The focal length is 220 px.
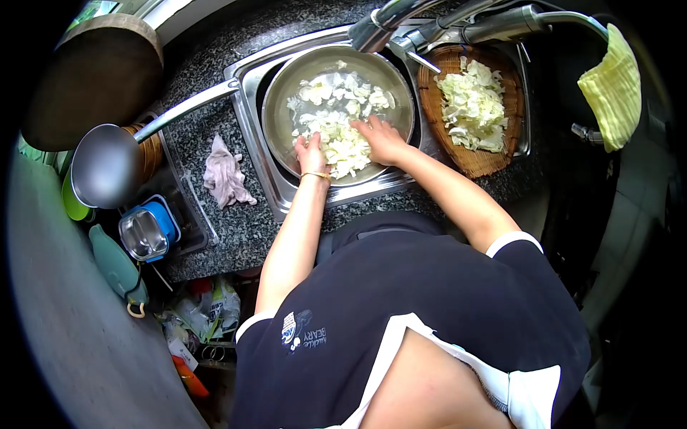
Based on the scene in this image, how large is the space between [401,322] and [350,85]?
0.453m

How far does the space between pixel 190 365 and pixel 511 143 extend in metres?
1.536

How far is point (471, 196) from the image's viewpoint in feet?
0.977

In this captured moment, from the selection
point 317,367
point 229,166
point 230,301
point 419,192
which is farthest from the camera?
point 230,301

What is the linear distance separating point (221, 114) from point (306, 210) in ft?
0.919

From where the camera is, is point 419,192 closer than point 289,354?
No

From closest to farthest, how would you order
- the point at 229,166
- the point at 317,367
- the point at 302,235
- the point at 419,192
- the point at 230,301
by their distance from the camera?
the point at 317,367 → the point at 302,235 → the point at 229,166 → the point at 419,192 → the point at 230,301

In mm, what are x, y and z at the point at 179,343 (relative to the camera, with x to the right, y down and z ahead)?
(-801, 610, 709)

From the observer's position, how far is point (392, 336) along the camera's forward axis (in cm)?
16.7

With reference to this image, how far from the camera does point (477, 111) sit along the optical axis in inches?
13.96

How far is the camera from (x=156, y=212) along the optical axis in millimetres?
371

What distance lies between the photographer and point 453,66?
360 mm

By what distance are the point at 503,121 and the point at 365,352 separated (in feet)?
1.834

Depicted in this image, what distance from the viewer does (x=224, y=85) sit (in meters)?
0.315

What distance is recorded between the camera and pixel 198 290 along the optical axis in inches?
40.19

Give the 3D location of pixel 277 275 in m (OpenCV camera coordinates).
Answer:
(-0.106, 0.097, 0.333)

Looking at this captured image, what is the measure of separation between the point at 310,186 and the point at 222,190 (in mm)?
205

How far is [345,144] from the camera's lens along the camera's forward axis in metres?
0.470

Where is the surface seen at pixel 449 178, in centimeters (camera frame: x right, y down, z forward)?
(17.0, -5.9, 32.3)

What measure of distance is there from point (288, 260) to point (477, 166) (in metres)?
0.459

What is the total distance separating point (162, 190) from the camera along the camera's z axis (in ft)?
1.484

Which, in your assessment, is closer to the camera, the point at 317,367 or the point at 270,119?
the point at 317,367

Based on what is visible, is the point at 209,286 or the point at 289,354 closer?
the point at 289,354
